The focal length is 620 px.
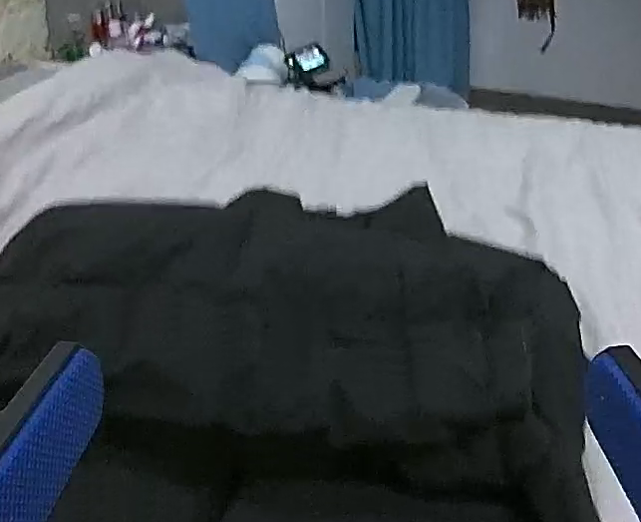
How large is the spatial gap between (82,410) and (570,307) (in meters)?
0.437

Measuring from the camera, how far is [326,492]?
36.6 cm

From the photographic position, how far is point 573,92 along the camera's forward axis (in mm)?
2203

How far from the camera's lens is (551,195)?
27.95 inches

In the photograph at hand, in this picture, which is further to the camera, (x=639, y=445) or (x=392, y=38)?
(x=392, y=38)

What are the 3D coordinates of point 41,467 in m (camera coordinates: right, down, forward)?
(-0.045, 0.035, 0.089)

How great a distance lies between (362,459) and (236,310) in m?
0.117

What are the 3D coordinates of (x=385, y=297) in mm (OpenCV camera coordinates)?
(39, 23, 374)

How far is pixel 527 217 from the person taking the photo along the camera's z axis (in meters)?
0.672

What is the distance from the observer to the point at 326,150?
33.14 inches

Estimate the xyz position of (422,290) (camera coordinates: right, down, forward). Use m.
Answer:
(0.063, 0.019, 0.378)

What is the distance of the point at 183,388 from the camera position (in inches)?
13.56

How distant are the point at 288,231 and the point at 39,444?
13.24 inches

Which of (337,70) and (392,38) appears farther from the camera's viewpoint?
(392,38)

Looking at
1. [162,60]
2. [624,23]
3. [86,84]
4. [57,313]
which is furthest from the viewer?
[624,23]

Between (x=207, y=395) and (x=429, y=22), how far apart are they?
2029mm

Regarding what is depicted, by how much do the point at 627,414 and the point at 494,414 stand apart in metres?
0.247

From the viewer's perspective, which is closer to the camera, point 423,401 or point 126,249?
point 423,401

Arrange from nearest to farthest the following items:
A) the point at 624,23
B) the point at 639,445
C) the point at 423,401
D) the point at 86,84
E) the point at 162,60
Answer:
1. the point at 639,445
2. the point at 423,401
3. the point at 86,84
4. the point at 162,60
5. the point at 624,23

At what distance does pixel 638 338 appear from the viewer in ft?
1.651

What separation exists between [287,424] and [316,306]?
0.074 m

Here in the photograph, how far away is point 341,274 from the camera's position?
1.250 ft

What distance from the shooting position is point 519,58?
2.182 m
